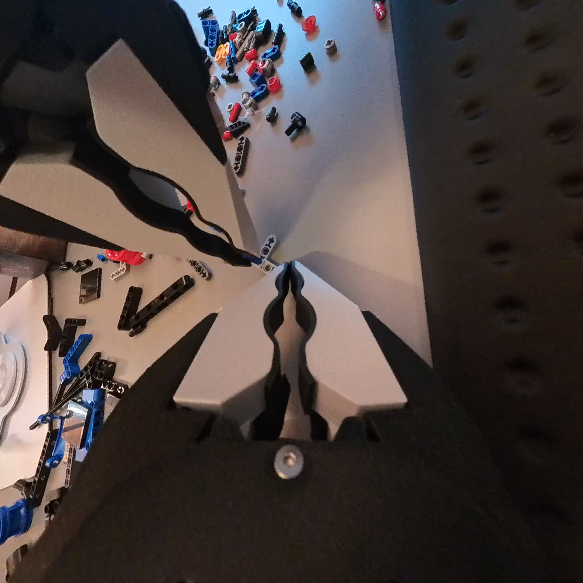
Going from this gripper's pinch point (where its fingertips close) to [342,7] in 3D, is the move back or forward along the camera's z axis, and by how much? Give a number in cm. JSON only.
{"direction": "forward", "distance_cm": 1.9}

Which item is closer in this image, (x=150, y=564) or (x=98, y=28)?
(x=150, y=564)

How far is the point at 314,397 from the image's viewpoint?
0.233 feet

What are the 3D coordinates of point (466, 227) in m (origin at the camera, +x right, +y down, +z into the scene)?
(0.071, -0.026, 0.100)

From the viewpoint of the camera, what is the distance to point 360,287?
0.436 ft

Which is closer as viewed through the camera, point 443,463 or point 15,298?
point 443,463

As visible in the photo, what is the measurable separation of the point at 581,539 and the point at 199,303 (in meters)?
0.201

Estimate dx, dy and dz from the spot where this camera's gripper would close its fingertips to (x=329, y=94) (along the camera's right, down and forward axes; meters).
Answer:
(0.025, -0.116, 0.012)

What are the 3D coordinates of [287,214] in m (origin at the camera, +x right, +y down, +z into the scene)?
(-0.003, -0.051, 0.162)

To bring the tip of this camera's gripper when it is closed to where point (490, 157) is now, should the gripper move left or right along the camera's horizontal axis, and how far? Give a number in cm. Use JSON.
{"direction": "right", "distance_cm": 8.1}

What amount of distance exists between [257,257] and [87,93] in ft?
0.317

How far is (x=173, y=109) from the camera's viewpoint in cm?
7.6

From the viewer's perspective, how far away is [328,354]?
78mm

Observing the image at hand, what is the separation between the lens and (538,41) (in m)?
0.098

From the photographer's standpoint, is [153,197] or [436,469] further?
[153,197]

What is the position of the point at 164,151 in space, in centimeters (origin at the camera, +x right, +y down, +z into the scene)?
(-4.4, -4.8, 8.4)

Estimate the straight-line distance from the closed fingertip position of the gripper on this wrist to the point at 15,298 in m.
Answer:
0.402

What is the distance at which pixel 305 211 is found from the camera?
6.17 inches

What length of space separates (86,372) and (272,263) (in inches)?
7.99

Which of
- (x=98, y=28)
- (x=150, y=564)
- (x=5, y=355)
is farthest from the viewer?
(x=5, y=355)

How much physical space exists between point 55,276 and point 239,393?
354 mm

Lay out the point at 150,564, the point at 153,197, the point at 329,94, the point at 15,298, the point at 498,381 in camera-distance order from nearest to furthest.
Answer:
the point at 150,564 < the point at 498,381 < the point at 153,197 < the point at 329,94 < the point at 15,298

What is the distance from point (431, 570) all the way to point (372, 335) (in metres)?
0.055

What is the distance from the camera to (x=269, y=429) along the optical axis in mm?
140

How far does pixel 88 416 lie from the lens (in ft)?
0.670

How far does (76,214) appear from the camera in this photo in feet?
0.297

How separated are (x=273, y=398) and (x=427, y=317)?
9.4 cm
